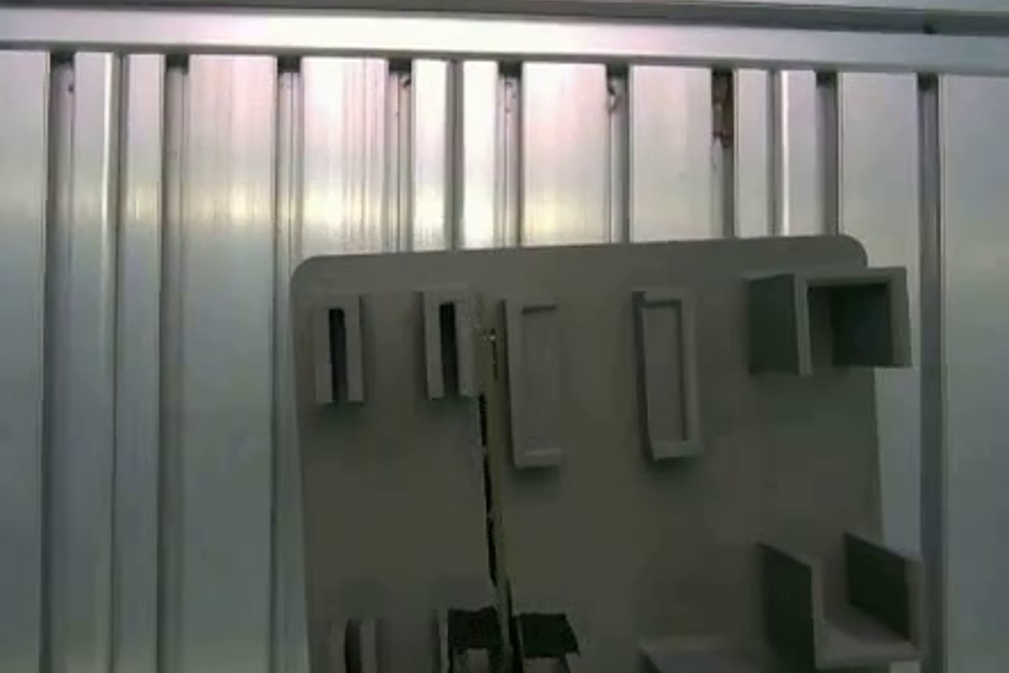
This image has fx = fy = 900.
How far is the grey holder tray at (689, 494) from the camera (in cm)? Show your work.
Physical size ≈ 20.4 cm
Edge pixels: (305, 515), (877, 491)
Size in the image = √((877 - 305)² + (515 - 491)²) = 573 px
Depth = focal length × physical size / size in the image = 900 × 20.4 / 573 = 32.0 cm
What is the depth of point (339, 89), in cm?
32.4
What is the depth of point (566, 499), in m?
0.314
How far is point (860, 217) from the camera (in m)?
0.334
